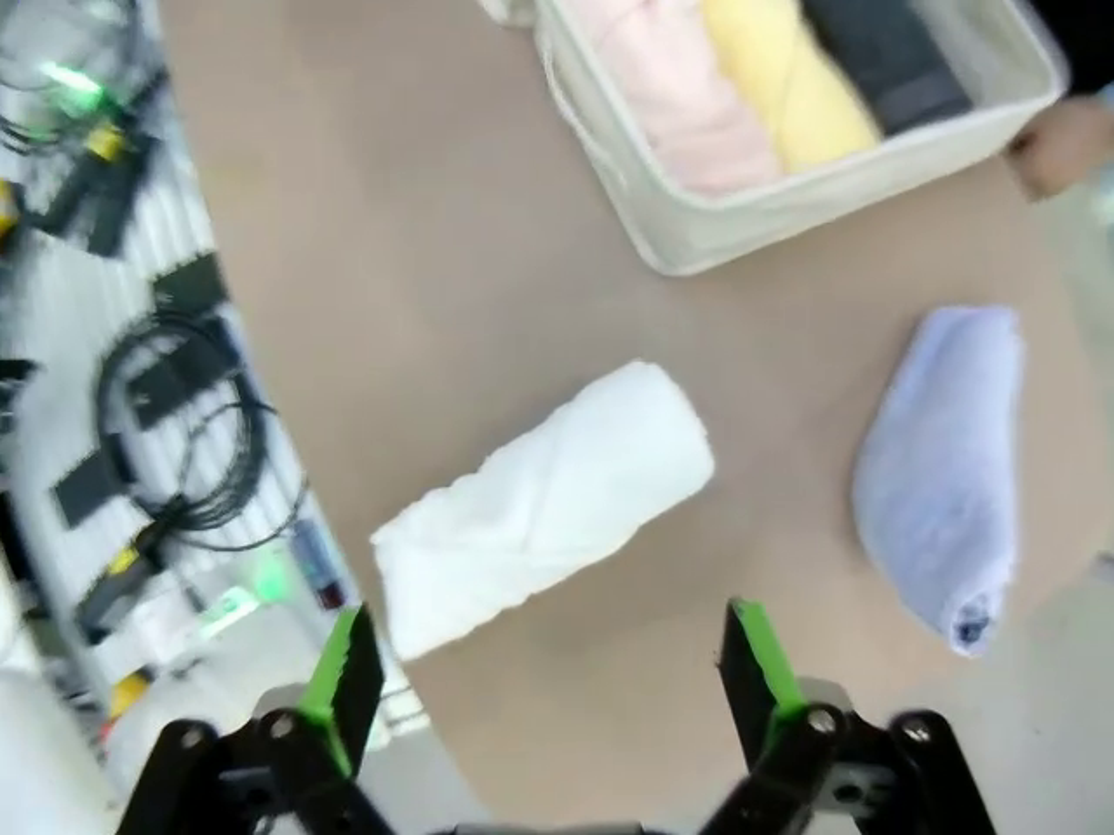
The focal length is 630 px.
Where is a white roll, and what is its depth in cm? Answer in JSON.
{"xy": [559, 500], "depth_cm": 34.3}
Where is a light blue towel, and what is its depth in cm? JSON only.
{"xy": [933, 491], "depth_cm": 29.3}
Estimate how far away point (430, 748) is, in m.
1.385
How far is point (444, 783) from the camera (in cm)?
139.2
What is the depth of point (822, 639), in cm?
41.5
